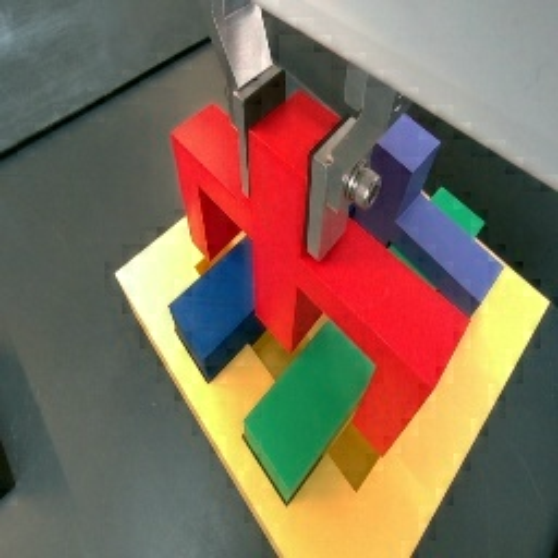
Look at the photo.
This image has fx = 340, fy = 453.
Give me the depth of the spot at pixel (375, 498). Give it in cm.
19.4

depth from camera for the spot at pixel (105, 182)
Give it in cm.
36.4

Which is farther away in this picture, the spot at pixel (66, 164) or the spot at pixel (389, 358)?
spot at pixel (66, 164)

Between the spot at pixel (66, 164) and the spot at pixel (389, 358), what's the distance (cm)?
38.4

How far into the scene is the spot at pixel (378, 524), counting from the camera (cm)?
18.8

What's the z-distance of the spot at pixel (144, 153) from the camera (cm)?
38.3

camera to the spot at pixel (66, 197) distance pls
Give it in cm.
35.4

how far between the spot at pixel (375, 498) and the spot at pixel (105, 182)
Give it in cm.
34.1

